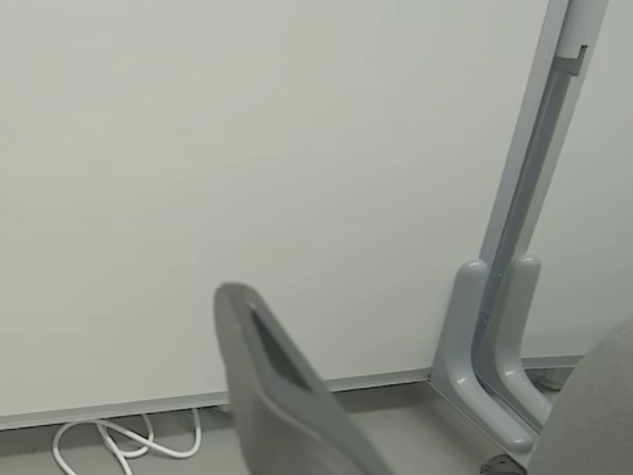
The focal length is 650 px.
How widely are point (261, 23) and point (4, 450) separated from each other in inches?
23.52

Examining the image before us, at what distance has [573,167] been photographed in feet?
3.00

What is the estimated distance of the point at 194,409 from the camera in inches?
34.69

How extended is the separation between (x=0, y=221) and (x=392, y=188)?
447mm

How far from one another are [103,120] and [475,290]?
0.54 meters

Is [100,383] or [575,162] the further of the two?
[575,162]

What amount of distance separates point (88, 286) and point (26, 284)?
0.226 ft

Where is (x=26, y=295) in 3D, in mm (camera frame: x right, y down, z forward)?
(-306, 62, 647)

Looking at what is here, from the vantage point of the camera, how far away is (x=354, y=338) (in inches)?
34.52

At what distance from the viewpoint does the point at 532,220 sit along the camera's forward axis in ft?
3.02

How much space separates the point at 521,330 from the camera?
0.99 m

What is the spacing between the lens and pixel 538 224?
3.056 feet

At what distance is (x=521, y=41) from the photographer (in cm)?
80.0

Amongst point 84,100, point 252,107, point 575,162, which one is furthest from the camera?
point 575,162

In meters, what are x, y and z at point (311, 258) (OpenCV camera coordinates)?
(-0.008, 0.024, 0.795)

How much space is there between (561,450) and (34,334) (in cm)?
53.5

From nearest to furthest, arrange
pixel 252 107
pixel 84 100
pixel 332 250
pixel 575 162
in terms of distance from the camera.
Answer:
pixel 84 100
pixel 252 107
pixel 332 250
pixel 575 162

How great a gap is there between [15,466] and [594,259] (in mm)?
810

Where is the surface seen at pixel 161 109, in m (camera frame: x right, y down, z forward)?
(-0.152, -0.130, 0.638)

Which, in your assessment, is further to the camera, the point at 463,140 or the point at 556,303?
the point at 556,303

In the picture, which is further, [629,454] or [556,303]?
[556,303]

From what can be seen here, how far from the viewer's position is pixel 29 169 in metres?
0.60

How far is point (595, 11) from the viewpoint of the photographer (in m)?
0.83
